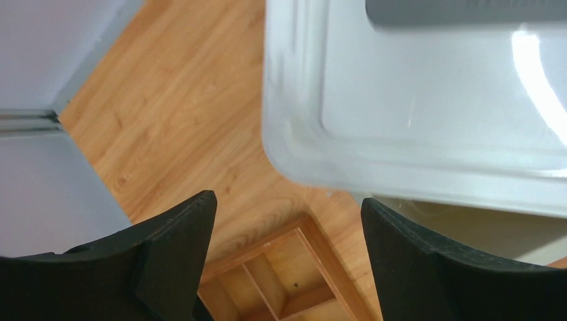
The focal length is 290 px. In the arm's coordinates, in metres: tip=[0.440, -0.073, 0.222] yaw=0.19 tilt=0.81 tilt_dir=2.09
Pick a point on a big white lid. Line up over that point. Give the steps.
Big white lid: at (414, 113)
Spot straight below the gripper: (310, 183)
Gap right in the picture ~ 0.061 m
Gap up in the picture ~ 0.046 m
Picture right, in the arm's axes = (cos(yaw), sin(yaw)) = (cos(0.19), sin(0.19)) = (0.982, 0.189)
Picture up, in the arm's axes = (-sin(yaw), cos(yaw)) = (-0.189, 0.982)
Move = gap right * picture right + gap up * picture up = 0.061 * (0.982, 0.189) + 0.046 * (-0.189, 0.982) = (0.051, 0.057) m
Target = tip + move = (0.440, -0.073) + (0.051, 0.057) = (0.491, -0.016) m
Length of the move = sqrt(0.051**2 + 0.057**2) = 0.076 m
Already lined up (within 0.02 m)? 0.076 >= 0.02, so no
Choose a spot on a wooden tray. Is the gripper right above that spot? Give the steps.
Wooden tray: at (282, 281)
Spot straight below the gripper: (310, 183)
Gap right in the picture ~ -0.076 m
Gap up in the picture ~ -0.164 m
Picture right, in the arm's axes = (cos(yaw), sin(yaw)) = (cos(0.19), sin(0.19)) = (0.982, 0.189)
Picture up, in the arm's axes = (-sin(yaw), cos(yaw)) = (-0.189, 0.982)
Move = gap right * picture right + gap up * picture up = -0.076 * (0.982, 0.189) + (-0.164) * (-0.189, 0.982) = (-0.044, -0.175) m
Target = tip + move = (0.440, -0.073) + (-0.044, -0.175) = (0.396, -0.248) m
Length of the move = sqrt((-0.044)**2 + (-0.175)**2) = 0.180 m
Lined up (within 0.02 m)? 0.180 >= 0.02, so no
